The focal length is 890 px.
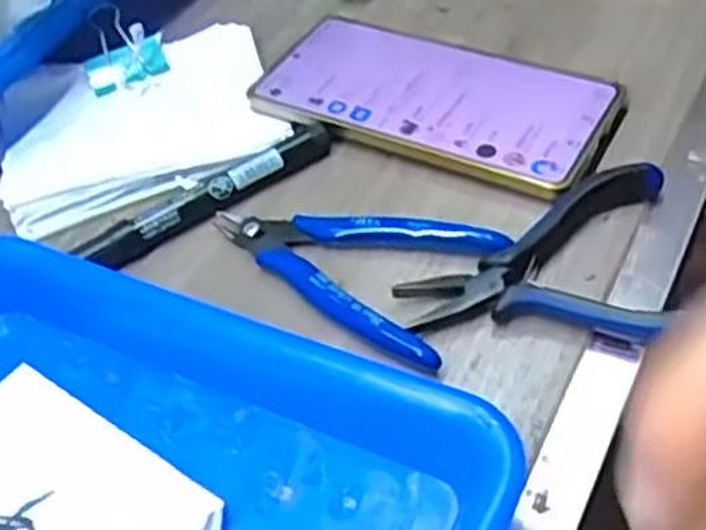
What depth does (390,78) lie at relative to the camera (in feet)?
1.380

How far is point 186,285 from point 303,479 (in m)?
0.112

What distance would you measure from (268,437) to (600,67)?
9.85 inches

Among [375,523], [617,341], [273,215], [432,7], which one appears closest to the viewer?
[375,523]

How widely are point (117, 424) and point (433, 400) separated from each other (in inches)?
4.77

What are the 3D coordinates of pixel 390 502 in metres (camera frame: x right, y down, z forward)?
(0.012, 0.078, 0.292)

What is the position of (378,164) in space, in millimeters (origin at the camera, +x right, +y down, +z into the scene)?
(12, -45, 401)

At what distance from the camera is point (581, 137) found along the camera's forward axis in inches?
14.82

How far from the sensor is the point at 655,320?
30.9cm

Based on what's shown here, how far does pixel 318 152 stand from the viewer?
403mm

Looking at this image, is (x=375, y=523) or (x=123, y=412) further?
(x=123, y=412)

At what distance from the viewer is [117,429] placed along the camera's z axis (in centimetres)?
32.6

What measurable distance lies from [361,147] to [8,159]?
0.171m

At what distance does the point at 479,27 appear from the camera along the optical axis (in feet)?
1.542

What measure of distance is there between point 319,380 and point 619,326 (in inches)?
4.29

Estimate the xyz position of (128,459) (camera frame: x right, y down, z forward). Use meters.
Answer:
(-0.080, 0.069, 0.316)

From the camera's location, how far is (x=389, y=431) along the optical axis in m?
0.299

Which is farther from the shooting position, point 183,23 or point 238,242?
point 183,23

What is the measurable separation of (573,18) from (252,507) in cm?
29.8

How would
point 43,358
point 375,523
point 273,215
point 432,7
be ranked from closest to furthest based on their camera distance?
point 375,523 < point 43,358 < point 273,215 < point 432,7

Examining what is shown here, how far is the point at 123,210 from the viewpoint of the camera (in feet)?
1.323

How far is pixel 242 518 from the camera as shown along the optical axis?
0.971 ft

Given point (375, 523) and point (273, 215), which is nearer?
point (375, 523)
